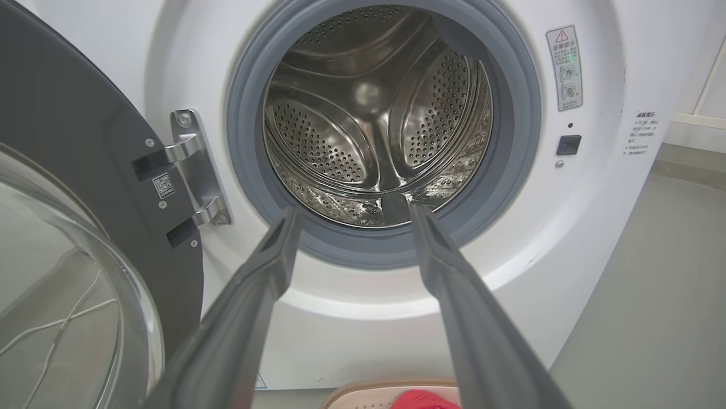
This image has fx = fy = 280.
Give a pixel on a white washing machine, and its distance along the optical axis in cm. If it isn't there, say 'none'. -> <595, 238>, 35.1 centimetres
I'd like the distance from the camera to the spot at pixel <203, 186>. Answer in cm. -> 32.7 centimetres
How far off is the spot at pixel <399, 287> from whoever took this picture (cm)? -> 41.8 centimetres
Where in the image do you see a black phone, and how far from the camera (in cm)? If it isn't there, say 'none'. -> none
